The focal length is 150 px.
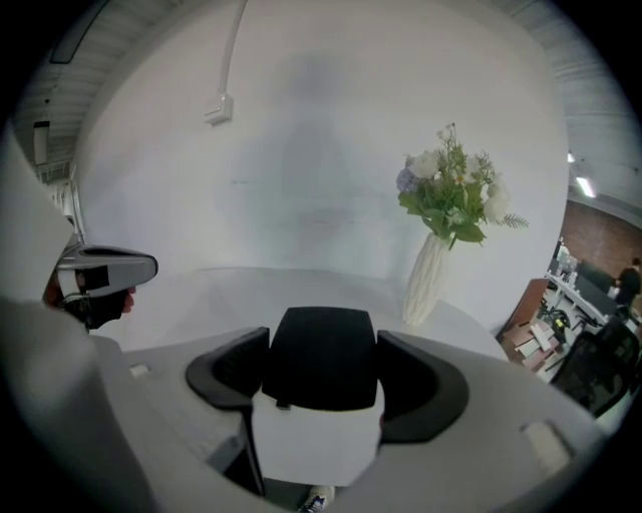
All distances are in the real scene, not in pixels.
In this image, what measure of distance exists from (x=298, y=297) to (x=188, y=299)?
35.5 centimetres

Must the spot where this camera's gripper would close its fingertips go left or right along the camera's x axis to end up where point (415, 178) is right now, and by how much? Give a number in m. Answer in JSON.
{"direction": "right", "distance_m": 0.160}

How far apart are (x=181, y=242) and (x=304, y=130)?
2.286 feet

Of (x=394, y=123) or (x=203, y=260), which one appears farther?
(x=203, y=260)

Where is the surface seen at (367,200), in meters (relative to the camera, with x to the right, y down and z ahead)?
(0.138, -0.168, 0.435)

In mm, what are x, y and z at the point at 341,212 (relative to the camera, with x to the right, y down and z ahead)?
(60, -134, 456)

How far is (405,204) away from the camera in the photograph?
0.258m

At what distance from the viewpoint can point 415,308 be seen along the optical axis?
0.916 feet

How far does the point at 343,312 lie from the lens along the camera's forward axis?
0.380 ft

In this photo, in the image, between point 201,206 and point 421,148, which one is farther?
point 201,206

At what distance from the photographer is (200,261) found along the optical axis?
1.881 feet

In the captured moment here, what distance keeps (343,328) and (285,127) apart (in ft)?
1.710

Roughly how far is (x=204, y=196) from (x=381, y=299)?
27.61 inches

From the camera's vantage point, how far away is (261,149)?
39.4cm

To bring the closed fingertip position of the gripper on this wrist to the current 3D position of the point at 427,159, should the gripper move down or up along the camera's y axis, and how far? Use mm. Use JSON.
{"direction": "up", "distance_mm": 182}

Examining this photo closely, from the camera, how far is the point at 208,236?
52.5 cm

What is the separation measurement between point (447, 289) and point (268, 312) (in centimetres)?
68.5

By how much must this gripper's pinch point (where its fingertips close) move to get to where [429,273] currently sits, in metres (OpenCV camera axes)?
(0.203, -0.022, 0.136)

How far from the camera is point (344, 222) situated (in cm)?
46.8

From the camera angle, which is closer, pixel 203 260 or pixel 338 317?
pixel 338 317

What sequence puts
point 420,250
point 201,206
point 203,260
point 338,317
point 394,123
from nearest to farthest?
point 338,317 → point 420,250 → point 394,123 → point 201,206 → point 203,260

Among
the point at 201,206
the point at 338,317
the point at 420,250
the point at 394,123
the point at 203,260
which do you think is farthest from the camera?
the point at 203,260

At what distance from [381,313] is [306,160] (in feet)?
1.540

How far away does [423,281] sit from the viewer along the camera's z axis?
25.3cm

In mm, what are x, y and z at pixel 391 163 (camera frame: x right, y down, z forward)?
(205, -272, 383)

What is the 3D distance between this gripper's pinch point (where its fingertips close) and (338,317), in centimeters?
2.1

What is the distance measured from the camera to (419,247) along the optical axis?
47.4 cm
